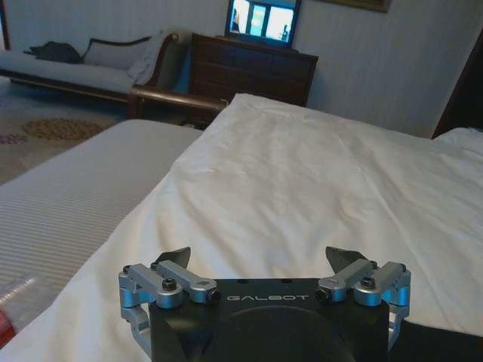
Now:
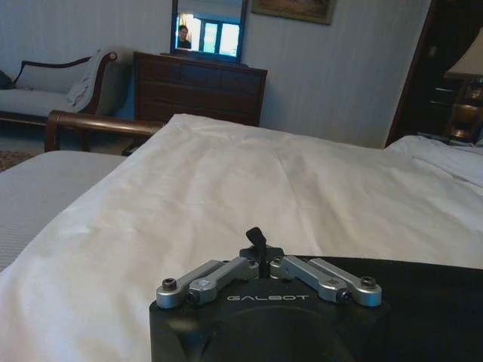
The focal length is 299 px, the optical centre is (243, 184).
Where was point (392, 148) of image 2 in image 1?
[442, 139]
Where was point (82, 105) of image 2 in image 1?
[143, 81]
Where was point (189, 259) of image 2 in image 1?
[288, 195]
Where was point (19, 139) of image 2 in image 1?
[85, 110]
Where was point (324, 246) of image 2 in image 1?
[387, 199]
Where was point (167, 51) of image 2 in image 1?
[222, 34]
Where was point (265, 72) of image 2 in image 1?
[315, 58]
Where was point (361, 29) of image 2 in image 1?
[418, 18]
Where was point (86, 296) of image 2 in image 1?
[230, 204]
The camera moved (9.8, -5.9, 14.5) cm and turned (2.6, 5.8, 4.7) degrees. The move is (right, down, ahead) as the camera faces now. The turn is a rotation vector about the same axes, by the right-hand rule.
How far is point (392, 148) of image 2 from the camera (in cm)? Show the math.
Match in image 1: (442, 139)
Lens distortion: small
With the camera's turn undone = (442, 139) rotated by (-2.6, -5.8, -4.7) degrees = (396, 141)
Parallax in y = 141 - 148 = -7 px, too small to triangulate
Depth by eye ≈ 151.8 cm
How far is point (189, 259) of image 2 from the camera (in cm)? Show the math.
Match in image 1: (288, 195)
Lens distortion: small
With the camera's turn undone = (288, 195) rotated by (-2.6, -5.8, -4.7) degrees = (259, 206)
Parallax in x = 259 - 189 = 70 px
Pixels from centre = 259 - 243 = 16 px
Depth = (focal length × move right - pixels from centre × move ahead) / parallax = (299 × 9.8 - 16 × 14.5) / 70 = (2930.2 - 232) / 70 = 2698.2 / 70 = 38.5 cm
